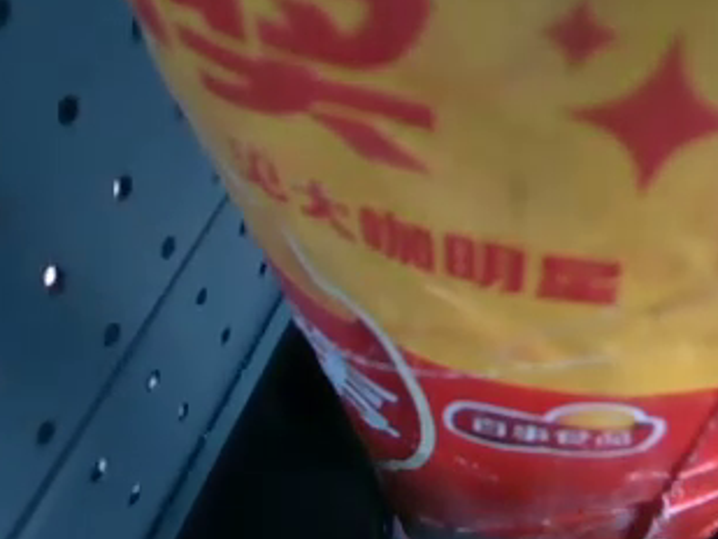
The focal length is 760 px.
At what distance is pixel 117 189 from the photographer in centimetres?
17.3

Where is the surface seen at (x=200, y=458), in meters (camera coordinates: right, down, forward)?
(-0.046, 0.056, 0.241)

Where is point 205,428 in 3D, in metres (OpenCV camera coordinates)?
(-0.044, 0.047, 0.239)

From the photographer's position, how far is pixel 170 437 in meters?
0.22

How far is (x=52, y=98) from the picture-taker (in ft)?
0.48

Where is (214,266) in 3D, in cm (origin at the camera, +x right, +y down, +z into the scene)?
(-3.8, -0.1, 21.8)

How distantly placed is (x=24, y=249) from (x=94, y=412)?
5.1cm

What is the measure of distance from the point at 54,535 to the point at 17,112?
3.93 inches

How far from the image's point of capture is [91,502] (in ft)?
0.65

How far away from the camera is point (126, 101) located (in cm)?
16.5

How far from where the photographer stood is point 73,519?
19.2 centimetres

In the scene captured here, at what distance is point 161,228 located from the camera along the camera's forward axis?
0.19 m

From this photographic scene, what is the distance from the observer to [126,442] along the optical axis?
204mm

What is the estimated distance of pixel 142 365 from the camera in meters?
0.20
